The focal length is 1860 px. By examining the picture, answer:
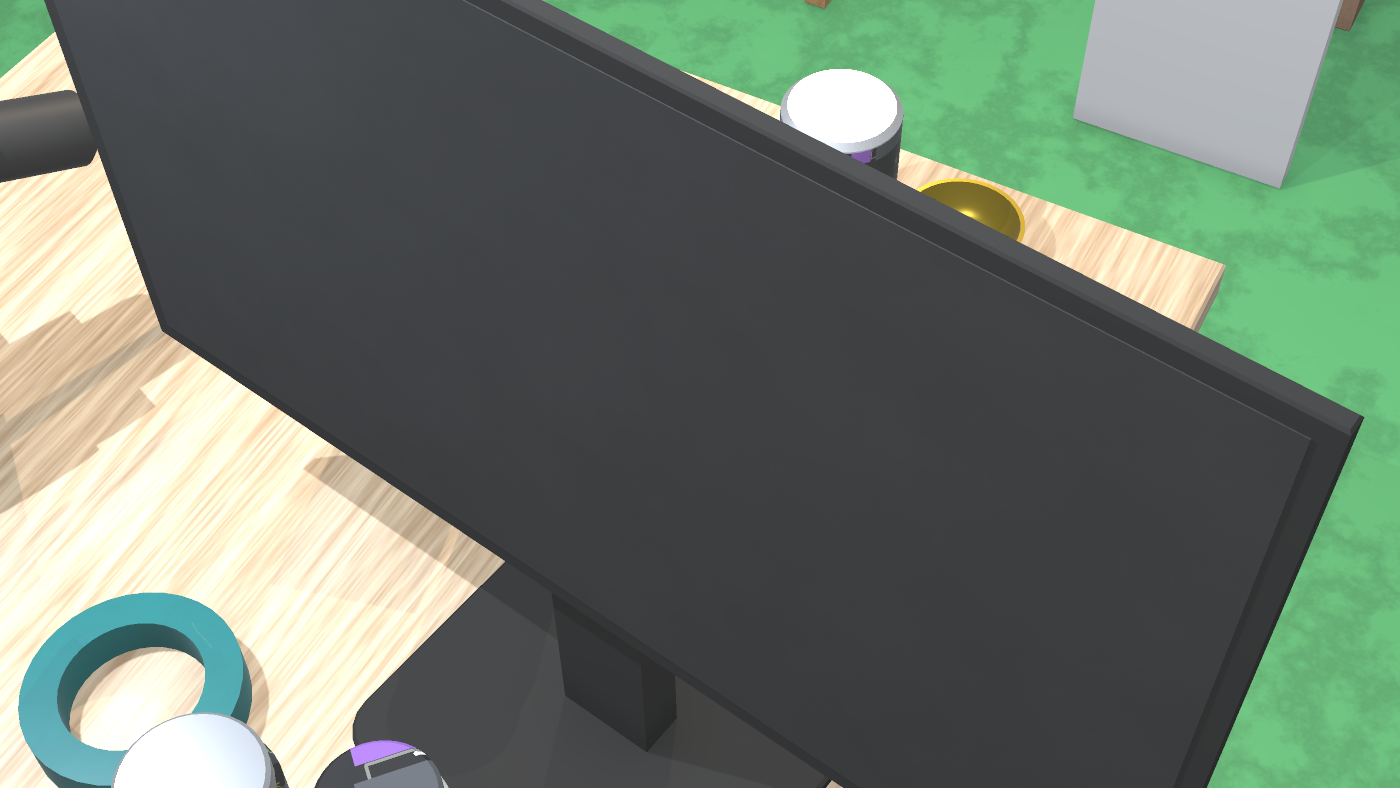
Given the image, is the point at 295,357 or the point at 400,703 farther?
the point at 400,703

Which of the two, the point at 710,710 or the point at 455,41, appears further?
the point at 710,710

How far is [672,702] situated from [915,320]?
0.433 metres

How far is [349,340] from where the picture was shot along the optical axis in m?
0.836

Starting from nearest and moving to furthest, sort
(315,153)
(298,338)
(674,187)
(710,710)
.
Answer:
(674,187)
(315,153)
(298,338)
(710,710)

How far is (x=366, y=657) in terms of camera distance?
1.004 metres

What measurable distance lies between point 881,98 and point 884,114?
0.047 feet

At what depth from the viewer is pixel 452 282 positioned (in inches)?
29.05

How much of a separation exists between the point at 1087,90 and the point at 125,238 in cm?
162.8

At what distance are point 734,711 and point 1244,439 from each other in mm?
374

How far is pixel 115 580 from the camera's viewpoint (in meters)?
1.037

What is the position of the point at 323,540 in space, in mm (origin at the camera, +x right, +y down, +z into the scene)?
(-213, 83, 1053)

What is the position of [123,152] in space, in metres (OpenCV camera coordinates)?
(-0.268, -0.112, 0.862)

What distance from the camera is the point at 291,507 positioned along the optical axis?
1068mm

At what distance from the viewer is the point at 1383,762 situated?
6.385 feet

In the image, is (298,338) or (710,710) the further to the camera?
(710,710)

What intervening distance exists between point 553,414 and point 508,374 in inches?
0.98

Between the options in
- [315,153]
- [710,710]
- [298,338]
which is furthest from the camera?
[710,710]

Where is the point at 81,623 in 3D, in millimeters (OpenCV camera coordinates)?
(-330, 122, 991)

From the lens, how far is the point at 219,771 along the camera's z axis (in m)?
0.803

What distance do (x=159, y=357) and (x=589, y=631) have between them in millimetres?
392

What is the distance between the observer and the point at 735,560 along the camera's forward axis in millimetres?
736

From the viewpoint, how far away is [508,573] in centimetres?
102.5
